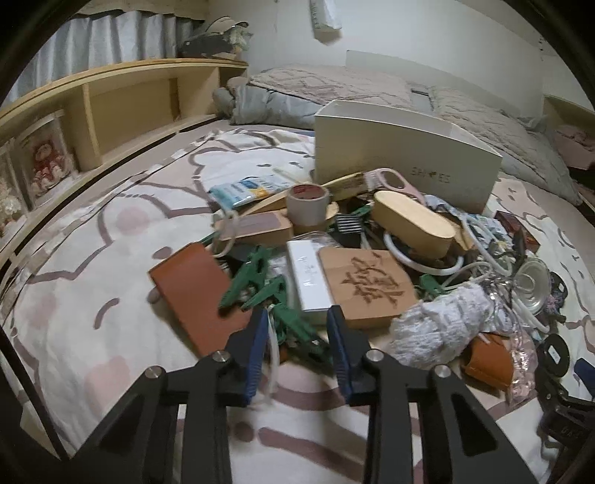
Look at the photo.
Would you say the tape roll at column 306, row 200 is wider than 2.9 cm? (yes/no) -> Yes
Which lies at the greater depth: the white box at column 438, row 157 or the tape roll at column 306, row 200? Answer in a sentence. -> From the camera's viewpoint, the farther of the white box at column 438, row 157 and the tape roll at column 306, row 200 is the white box.
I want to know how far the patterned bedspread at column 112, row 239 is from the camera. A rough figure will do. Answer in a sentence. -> From where the picture was taken, the patterned bedspread at column 112, row 239 is about 20 cm away.
